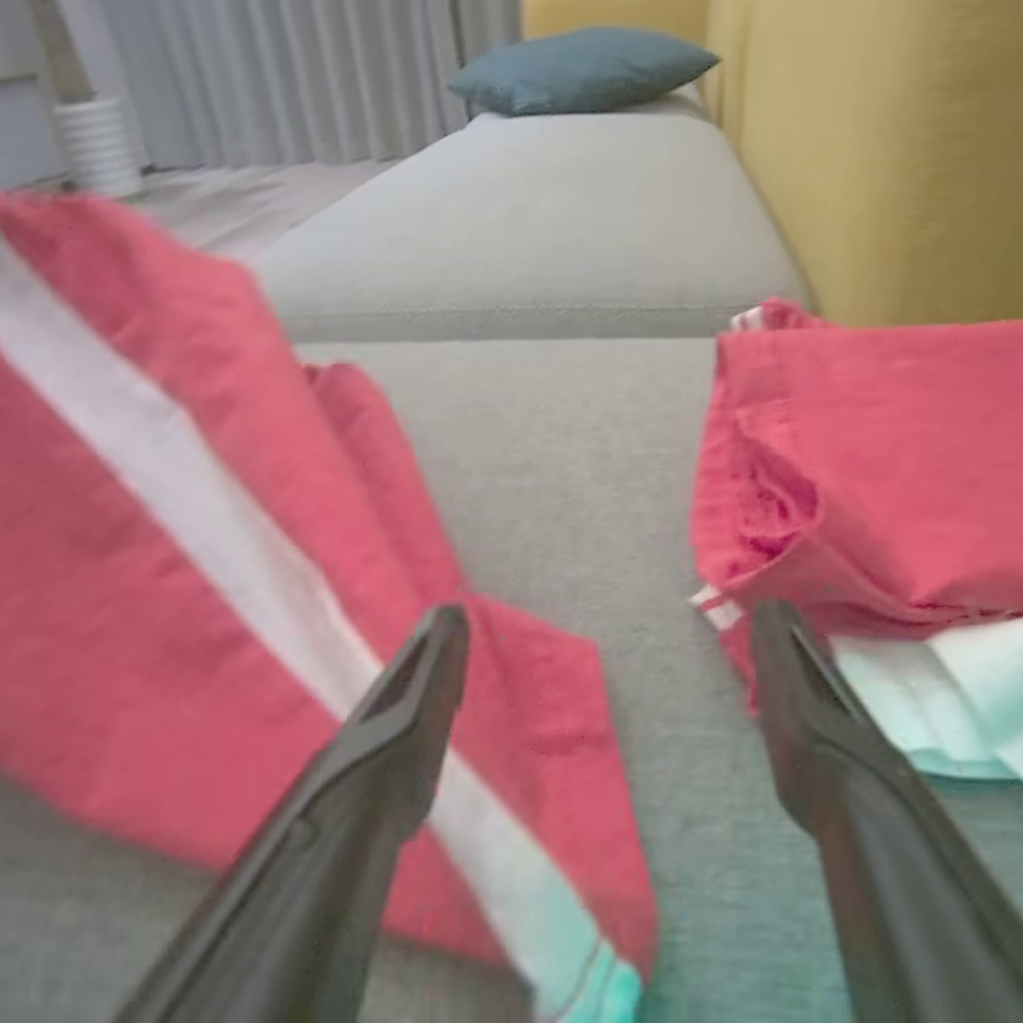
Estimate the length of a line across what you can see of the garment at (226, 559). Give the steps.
Real span: about 12.3 cm
Edges: (115, 833), (305, 366)
Apparent span = sqrt((305 - 115)^2 + (833 - 366)^2) = 504 px
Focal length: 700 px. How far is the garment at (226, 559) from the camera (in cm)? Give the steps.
Depth = focal length * real span / apparent span = 700 * 12.3 / 504 = 17.1 cm
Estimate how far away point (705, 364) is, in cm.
34.1
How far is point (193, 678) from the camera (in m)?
0.159
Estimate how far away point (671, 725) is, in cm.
17.0
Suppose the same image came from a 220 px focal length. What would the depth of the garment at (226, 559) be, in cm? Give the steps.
Depth = focal length * real span / apparent span = 220 * 12.3 / 504 = 5.4 cm
